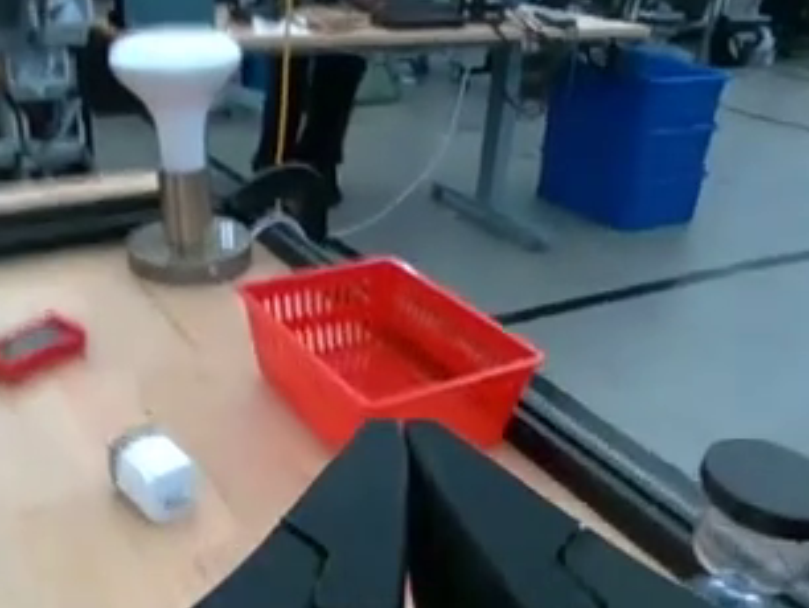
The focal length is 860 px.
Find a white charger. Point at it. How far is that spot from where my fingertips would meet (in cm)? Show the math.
Where the fingertips would meet: pixel (399, 451), depth ≈ 10.9 cm
White charger: pixel (149, 461), depth ≈ 39.8 cm
Forward = object depth − fingertip depth = 39.8 − 10.9 = 28.9 cm
Right of the fingertips ≈ -8.8 cm
Down from the fingertips ≈ 5.4 cm
Distance = √(forward² + right² + down²) = √(28.9² + (-8.8)² + 5.4²) = 30.7 cm
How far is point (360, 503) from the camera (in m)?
0.078
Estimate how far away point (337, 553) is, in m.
0.069
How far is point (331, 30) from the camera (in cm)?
241.4
